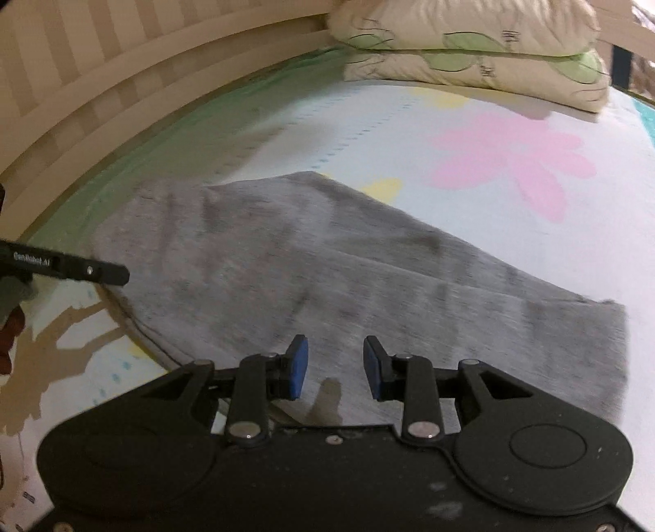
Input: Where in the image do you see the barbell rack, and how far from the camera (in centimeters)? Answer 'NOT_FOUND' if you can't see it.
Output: NOT_FOUND
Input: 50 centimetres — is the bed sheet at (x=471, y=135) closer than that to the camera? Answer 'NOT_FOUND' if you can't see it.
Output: Yes.
